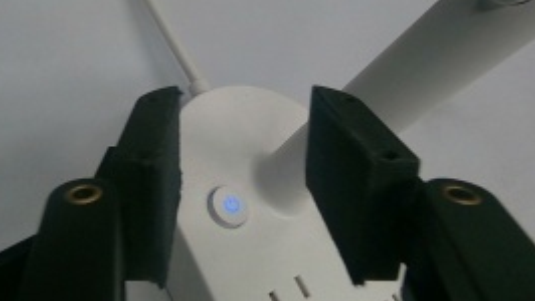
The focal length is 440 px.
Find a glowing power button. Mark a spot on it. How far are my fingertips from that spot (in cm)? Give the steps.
Where the fingertips would meet: at (242, 123), depth ≈ 11.4 cm
Glowing power button: at (228, 205), depth ≈ 15.8 cm
Ahead = object depth - fingertip depth = 15.8 - 11.4 = 4.4 cm
Right of the fingertips ≈ -0.1 cm
Down from the fingertips ≈ 3.3 cm
Total distance = √(ahead² + right² + down²) = √(4.4² + (-0.1)² + 3.3²) = 5.5 cm
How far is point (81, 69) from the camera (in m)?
0.21
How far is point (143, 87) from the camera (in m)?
0.22
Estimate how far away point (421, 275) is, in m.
0.07
